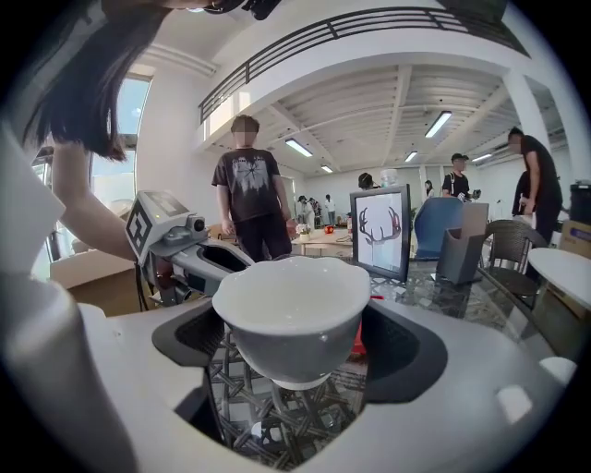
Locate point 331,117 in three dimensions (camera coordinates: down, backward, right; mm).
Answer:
(-2288, -2261, 734)

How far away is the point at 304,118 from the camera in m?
2.28

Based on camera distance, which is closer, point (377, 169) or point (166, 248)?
point (166, 248)

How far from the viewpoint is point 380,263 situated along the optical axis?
0.30 m

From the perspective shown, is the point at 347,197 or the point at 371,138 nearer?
the point at 371,138

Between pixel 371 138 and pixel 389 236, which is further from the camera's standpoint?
pixel 371 138

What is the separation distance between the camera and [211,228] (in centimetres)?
276.6

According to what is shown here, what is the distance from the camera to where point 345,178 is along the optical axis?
4.34 m

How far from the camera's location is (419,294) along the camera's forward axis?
202 mm

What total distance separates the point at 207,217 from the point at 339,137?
3.75 metres

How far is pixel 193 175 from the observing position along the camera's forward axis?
2.47 metres

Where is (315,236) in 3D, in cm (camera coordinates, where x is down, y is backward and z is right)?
(4.7, -175.8, 25.9)

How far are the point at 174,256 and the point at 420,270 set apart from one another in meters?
0.48

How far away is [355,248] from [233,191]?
0.88m

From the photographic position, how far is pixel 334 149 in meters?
3.76

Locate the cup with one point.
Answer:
(294, 310)

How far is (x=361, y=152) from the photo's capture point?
3.96 meters

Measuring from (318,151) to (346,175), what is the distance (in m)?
1.26
